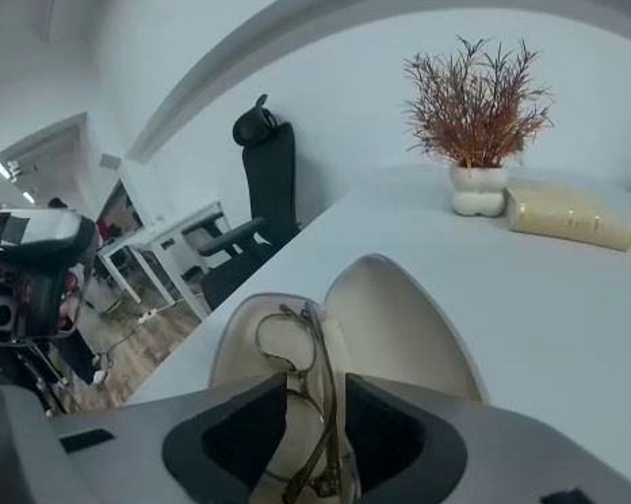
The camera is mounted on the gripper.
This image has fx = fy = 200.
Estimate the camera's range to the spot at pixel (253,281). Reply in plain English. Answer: That's 29.0 centimeters.
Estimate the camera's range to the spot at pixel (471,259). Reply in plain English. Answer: That's 21.4 centimeters.
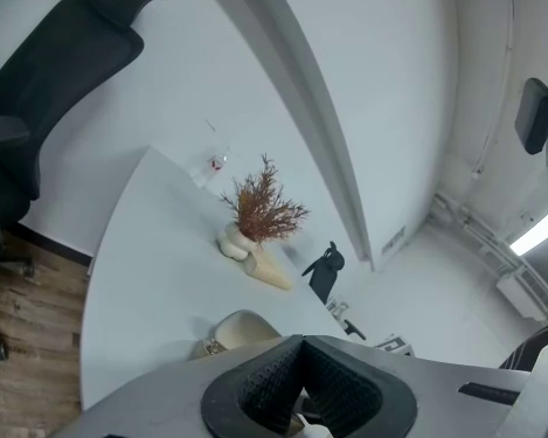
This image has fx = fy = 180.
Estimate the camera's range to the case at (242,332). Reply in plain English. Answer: That's 22.7 centimeters.
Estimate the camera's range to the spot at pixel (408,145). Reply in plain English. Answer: That's 123.2 centimeters.
